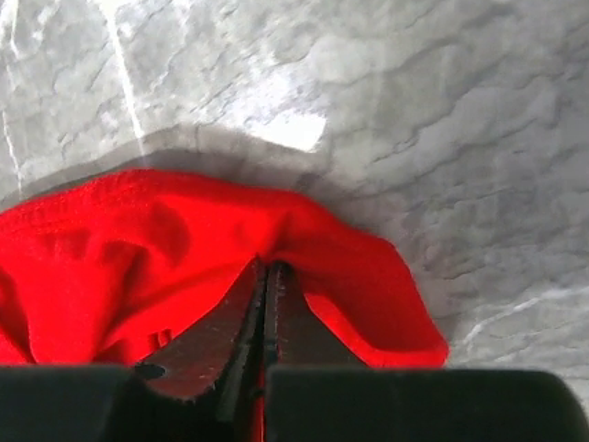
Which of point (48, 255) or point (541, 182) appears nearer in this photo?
point (541, 182)

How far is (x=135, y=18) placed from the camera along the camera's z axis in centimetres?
12.4

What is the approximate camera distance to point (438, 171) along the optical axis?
0.123m

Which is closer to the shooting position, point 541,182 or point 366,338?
point 541,182

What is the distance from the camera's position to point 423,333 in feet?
0.465

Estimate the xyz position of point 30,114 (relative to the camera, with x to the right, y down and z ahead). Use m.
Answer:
(-0.074, -0.030, 0.150)

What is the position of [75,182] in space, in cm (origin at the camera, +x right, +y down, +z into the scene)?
(-6.5, -1.1, 15.9)

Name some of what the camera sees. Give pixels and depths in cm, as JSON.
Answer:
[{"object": "red cloth", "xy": [113, 249], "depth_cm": 16.1}]

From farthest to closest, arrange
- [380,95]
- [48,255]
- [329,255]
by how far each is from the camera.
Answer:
[48,255] → [329,255] → [380,95]

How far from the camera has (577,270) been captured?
12.6 centimetres

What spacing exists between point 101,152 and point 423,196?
8.8 cm

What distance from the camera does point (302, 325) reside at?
0.097 meters

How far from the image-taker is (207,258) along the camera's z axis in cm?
15.5

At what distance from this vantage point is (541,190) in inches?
4.65

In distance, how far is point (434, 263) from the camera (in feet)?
0.450

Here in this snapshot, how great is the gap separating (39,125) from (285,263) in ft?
0.264

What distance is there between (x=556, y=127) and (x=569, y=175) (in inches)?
0.46

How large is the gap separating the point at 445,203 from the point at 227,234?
0.188ft
